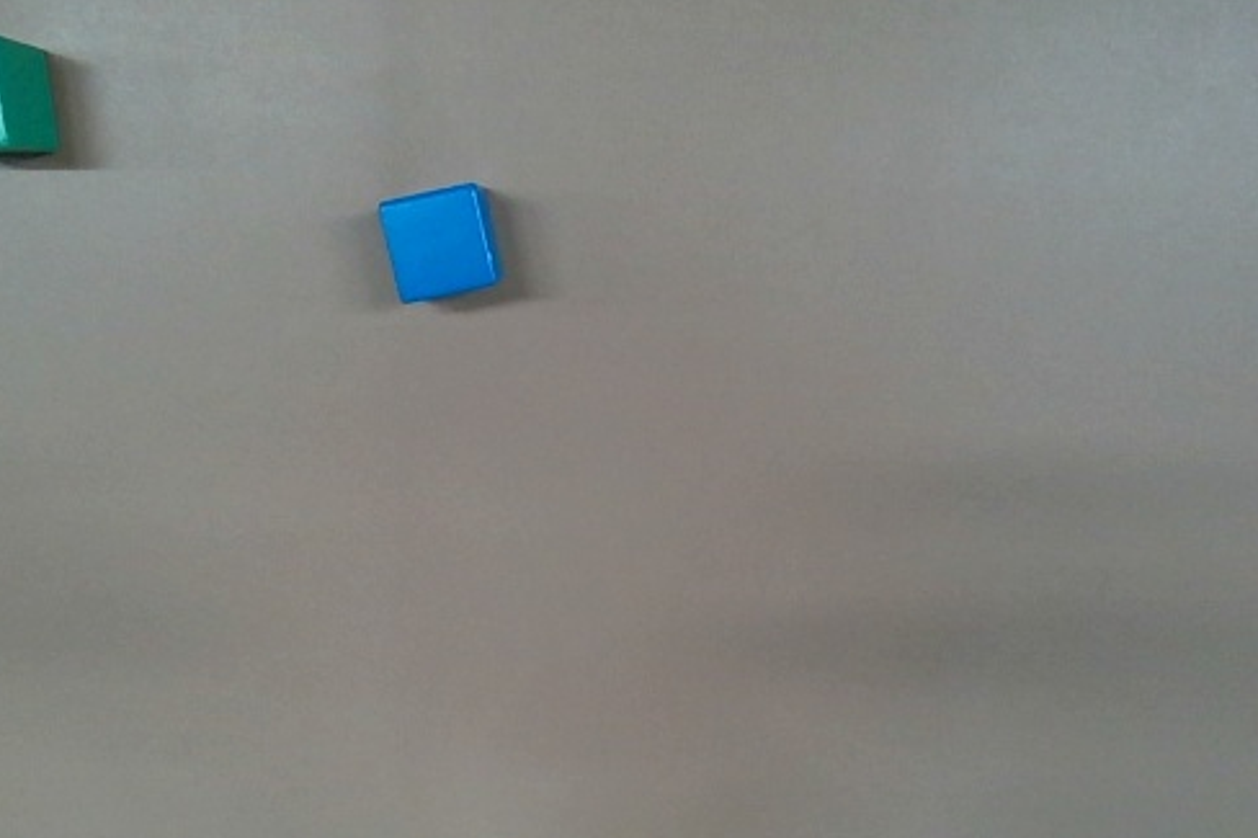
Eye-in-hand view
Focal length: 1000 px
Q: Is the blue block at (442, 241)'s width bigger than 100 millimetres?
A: No.
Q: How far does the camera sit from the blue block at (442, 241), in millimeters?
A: Around 490 millimetres.
